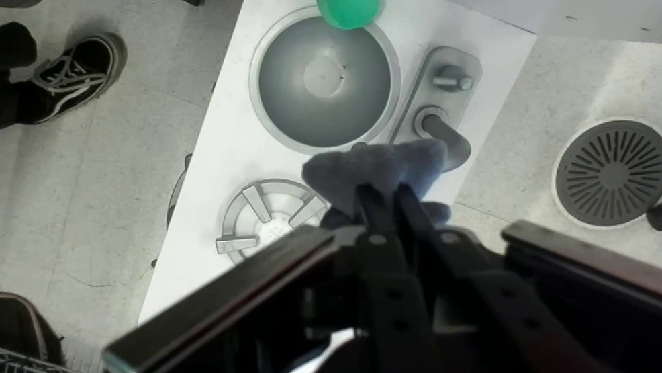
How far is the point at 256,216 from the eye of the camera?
567mm

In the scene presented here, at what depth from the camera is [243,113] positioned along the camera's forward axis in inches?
21.25

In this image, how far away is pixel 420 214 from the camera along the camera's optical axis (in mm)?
146

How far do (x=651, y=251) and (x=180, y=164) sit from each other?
1.015 m

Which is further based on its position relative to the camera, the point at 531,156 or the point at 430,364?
the point at 531,156

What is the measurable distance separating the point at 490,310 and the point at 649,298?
0.121 ft

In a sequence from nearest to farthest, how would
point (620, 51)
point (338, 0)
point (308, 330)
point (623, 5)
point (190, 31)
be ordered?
point (308, 330)
point (623, 5)
point (338, 0)
point (190, 31)
point (620, 51)

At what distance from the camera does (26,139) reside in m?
0.964

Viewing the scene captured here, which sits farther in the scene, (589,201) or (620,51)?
(589,201)

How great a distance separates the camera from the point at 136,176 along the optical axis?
99.5 centimetres

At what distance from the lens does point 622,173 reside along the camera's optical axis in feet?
3.422

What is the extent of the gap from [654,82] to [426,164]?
102.1 cm

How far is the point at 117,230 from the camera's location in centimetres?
103.6

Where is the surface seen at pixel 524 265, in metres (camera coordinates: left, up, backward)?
(-0.046, -0.019, -0.121)

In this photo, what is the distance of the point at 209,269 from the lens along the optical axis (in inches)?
23.39

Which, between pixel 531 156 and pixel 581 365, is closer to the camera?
pixel 581 365

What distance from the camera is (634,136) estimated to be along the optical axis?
1.020m

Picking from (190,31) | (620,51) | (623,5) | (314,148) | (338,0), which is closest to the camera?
(623,5)

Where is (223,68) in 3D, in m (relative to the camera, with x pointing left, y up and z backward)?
(0.118, 0.129, -0.526)

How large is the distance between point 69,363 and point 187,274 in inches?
30.42

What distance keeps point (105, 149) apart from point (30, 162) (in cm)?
16.3

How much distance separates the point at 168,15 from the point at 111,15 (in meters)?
0.108

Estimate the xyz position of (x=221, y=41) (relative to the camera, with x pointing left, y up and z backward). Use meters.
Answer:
(0.207, 0.276, -0.913)
